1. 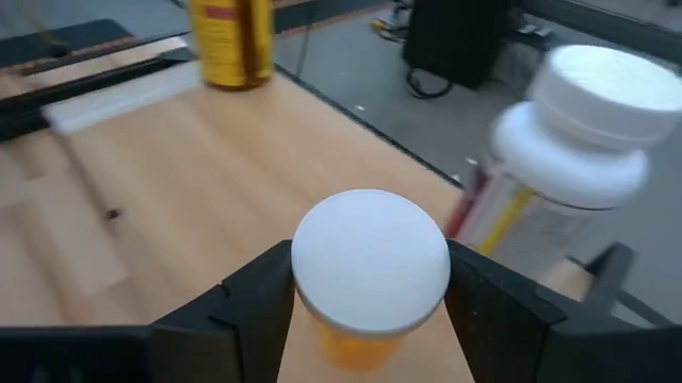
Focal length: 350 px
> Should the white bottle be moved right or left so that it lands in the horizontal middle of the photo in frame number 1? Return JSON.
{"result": "left"}
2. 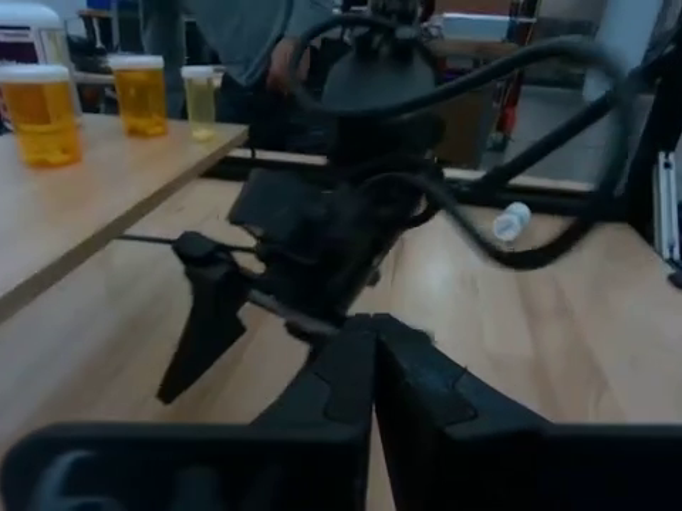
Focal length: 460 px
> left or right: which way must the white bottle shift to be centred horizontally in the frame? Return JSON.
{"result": "right"}
